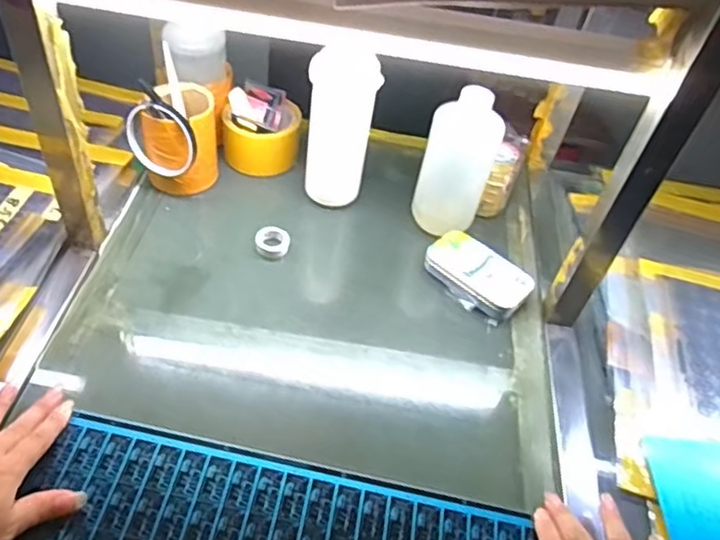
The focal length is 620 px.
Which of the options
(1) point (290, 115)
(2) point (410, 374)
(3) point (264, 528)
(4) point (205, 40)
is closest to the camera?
(3) point (264, 528)

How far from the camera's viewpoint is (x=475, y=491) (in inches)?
20.45

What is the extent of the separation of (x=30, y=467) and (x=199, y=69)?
46.0cm

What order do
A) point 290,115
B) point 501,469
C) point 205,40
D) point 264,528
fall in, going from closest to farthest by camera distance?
point 264,528
point 501,469
point 205,40
point 290,115

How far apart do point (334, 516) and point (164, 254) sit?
13.10 inches

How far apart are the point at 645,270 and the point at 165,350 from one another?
0.590 metres

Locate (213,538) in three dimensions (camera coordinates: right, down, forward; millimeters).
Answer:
(-111, 203, 462)

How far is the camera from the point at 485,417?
56.9 cm

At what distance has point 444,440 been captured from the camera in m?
0.544

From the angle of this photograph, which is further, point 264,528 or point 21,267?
point 21,267

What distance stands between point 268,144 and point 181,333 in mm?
254

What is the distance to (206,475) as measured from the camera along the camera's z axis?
0.493m

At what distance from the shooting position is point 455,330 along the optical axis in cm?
64.4

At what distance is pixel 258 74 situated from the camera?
74.5cm

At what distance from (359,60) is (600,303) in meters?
0.364

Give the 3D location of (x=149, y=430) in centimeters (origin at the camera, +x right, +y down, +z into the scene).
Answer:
(-17.9, 13.7, 51.7)

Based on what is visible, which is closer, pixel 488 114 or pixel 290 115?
pixel 488 114

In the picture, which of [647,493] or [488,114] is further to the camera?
[488,114]

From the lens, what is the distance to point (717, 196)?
0.849 meters

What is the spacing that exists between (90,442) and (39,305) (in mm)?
172

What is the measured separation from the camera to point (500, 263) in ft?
2.216

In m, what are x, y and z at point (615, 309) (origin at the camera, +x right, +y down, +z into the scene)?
(0.271, 0.042, 0.680)

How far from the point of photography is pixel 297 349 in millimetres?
601
